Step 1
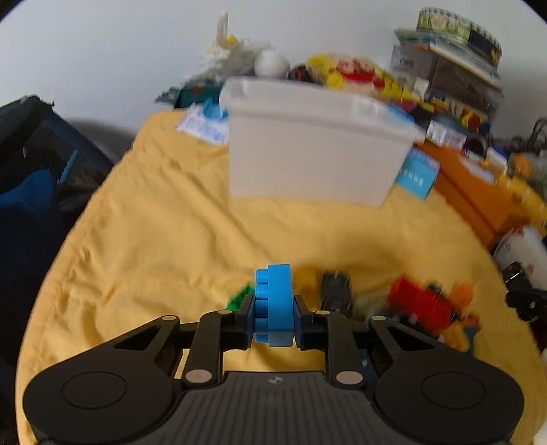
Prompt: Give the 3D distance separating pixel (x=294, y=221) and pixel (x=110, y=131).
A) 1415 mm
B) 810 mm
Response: B

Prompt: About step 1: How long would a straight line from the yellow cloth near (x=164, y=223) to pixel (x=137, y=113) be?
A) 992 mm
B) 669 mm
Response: B

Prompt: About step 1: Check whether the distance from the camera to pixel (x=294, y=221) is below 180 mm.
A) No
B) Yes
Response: A

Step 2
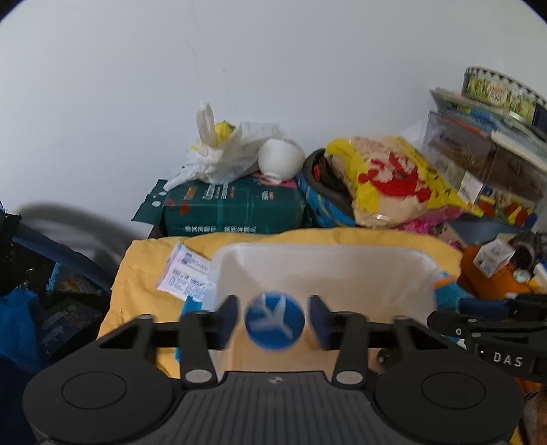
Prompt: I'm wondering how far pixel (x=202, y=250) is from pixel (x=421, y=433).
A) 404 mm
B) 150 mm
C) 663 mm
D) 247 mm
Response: A

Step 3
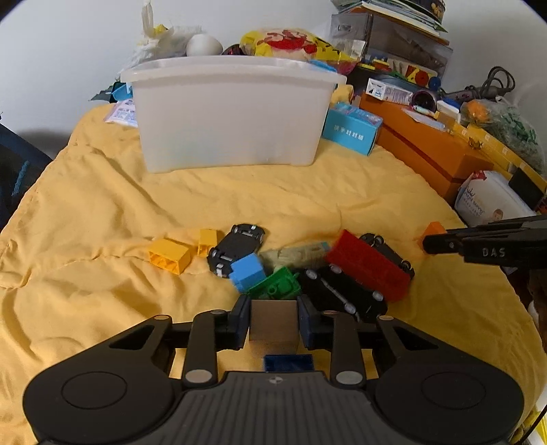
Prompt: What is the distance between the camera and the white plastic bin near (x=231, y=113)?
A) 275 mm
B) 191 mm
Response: A

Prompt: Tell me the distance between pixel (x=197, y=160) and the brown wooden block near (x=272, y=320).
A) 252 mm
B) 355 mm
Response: A

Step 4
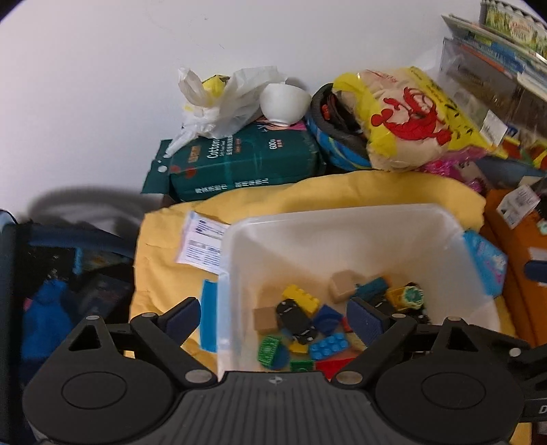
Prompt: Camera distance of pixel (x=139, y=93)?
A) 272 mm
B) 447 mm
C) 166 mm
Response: B

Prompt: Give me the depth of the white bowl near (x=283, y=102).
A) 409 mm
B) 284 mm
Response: A

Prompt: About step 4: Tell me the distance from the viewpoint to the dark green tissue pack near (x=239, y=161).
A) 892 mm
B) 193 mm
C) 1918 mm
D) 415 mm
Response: D

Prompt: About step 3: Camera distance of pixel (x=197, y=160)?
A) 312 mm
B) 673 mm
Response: A

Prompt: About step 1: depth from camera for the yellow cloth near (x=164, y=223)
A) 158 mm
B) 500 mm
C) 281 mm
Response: C

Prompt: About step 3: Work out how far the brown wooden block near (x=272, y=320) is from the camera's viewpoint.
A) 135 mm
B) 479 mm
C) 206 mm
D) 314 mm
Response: A

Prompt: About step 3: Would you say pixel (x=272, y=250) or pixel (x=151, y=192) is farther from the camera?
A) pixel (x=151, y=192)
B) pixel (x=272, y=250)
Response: A

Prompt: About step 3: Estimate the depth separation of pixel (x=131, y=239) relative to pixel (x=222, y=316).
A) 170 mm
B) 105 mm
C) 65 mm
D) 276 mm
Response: B

